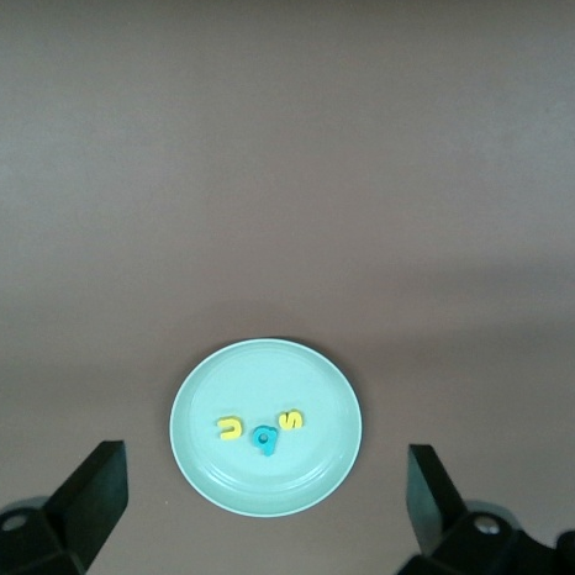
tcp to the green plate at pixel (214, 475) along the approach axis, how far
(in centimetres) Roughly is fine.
about 33 cm
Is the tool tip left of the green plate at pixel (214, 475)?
no
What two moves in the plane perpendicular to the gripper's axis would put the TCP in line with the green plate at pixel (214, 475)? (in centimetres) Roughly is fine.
8 cm to the left; 19 cm down
